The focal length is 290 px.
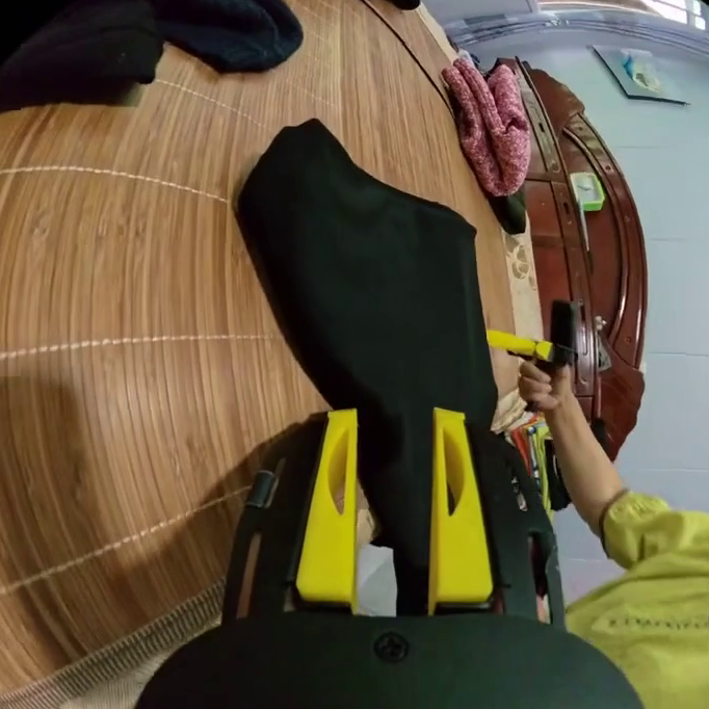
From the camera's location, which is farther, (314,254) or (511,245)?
(511,245)

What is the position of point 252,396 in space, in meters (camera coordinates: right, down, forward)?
(-0.064, 0.024, 0.176)

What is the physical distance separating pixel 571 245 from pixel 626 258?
1.363 ft

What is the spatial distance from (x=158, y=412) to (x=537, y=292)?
1617 mm

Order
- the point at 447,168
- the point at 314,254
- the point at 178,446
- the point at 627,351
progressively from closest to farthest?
the point at 178,446
the point at 314,254
the point at 447,168
the point at 627,351

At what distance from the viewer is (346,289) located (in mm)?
207

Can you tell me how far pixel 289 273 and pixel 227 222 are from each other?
55 millimetres

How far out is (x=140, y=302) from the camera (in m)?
0.131

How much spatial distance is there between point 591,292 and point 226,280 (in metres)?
1.730

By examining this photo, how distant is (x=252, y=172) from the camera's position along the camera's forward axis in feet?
0.623

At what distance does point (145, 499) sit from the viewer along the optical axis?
4.43 inches

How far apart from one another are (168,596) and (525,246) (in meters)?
1.677

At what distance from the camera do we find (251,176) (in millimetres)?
182

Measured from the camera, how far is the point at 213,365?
16.0 cm

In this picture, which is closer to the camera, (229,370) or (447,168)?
(229,370)

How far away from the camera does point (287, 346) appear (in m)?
0.205

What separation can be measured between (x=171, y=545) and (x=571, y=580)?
99.09 inches

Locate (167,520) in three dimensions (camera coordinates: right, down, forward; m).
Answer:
(-0.100, 0.078, 0.118)

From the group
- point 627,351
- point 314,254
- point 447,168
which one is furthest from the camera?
point 627,351

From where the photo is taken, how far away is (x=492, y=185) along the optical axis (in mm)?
916

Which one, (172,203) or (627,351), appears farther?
(627,351)

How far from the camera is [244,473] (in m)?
0.162

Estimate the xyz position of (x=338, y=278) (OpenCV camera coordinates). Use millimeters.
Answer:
(-11, -53, 203)
